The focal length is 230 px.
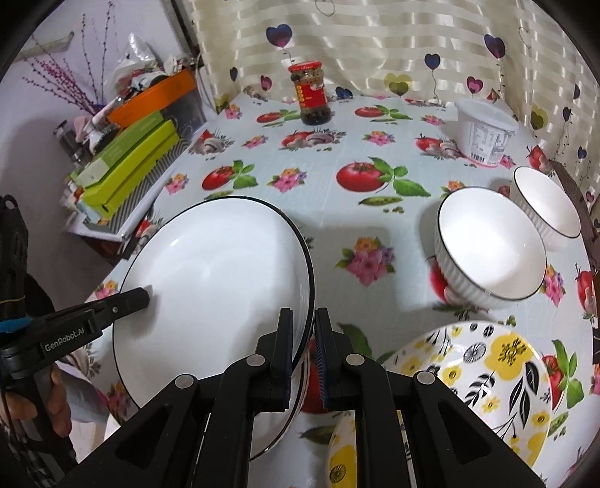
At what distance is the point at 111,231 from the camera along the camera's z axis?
14.94 inches

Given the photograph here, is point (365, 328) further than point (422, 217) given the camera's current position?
No

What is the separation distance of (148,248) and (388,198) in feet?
0.90

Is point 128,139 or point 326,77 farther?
point 326,77

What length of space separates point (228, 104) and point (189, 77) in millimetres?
195

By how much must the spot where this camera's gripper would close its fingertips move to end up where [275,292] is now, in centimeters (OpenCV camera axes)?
(-1.7, -1.1, 2.6)

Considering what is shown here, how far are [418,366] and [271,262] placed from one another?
13.2 centimetres

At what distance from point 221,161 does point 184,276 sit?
0.32 meters

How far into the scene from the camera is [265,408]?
0.209 feet

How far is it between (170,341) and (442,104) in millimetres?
712

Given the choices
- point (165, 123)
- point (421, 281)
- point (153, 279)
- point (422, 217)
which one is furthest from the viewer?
point (165, 123)

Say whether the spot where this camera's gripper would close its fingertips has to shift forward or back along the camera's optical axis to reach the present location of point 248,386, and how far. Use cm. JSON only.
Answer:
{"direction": "back", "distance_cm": 6.5}

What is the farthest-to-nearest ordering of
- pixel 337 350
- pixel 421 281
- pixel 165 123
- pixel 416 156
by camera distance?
pixel 165 123 > pixel 416 156 > pixel 421 281 > pixel 337 350

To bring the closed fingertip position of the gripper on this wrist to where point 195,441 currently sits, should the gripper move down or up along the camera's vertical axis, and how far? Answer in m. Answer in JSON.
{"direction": "down", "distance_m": 0.022}

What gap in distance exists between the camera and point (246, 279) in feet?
0.56

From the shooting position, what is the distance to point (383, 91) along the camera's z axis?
0.45 m

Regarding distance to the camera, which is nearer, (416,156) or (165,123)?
(416,156)

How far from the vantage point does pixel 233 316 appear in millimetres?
162

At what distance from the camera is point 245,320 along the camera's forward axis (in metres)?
0.16

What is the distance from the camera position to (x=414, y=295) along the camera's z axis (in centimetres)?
19.6

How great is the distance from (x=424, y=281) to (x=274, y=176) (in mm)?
261

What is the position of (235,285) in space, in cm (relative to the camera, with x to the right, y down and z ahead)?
(-4.9, 2.3, 17.2)

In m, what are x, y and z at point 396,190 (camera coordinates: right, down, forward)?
(0.127, -0.085, 0.274)

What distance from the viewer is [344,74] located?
0.43 m

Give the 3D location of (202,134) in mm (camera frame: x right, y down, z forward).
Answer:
(-224, -281, 451)

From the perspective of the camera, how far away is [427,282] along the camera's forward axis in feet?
0.65

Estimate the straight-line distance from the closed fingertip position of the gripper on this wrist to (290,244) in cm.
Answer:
5.0
